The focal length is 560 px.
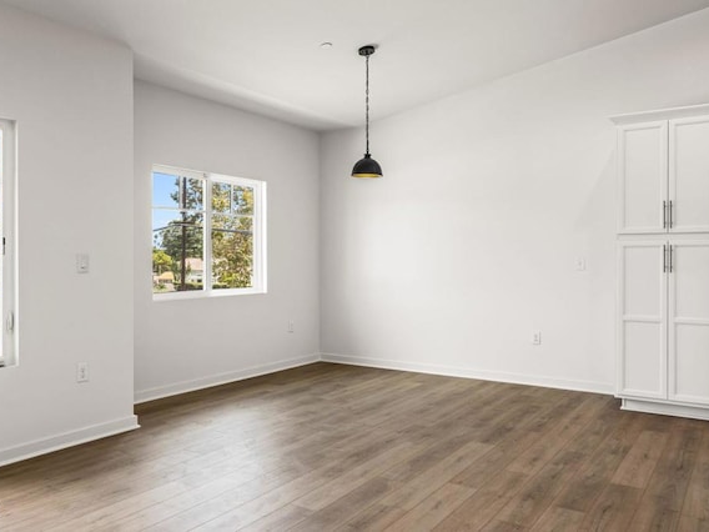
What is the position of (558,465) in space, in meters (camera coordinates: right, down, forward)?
(1.25, 1.22, 3.48)

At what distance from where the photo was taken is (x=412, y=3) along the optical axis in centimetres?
406

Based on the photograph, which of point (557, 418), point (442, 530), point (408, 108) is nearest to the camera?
point (442, 530)

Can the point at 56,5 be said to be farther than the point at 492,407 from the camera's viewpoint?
No

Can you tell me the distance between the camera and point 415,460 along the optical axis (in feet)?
11.7

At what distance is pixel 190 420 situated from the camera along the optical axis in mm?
4424

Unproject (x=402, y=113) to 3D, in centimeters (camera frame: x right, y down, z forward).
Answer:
(56, -178, 658)

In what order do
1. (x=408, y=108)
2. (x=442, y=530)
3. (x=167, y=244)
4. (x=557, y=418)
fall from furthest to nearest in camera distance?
(x=408, y=108), (x=167, y=244), (x=557, y=418), (x=442, y=530)

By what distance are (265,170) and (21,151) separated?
3017mm

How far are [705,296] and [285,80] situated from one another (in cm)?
401

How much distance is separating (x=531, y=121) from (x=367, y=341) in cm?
310

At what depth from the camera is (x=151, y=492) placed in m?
3.02

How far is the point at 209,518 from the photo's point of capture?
2.71 meters

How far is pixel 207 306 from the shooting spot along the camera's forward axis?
568 centimetres

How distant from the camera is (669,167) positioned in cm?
453

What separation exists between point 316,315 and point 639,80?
4.36 metres

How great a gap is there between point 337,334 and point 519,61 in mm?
3748

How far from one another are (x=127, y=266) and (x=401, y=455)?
2.44m

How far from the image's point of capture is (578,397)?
5195 mm

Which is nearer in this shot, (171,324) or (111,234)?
(111,234)

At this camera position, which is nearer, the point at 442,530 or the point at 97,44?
the point at 442,530

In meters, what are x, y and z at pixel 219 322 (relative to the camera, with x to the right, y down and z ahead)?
(-1.40, 0.59, 5.79)

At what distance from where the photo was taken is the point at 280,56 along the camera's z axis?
4727 mm
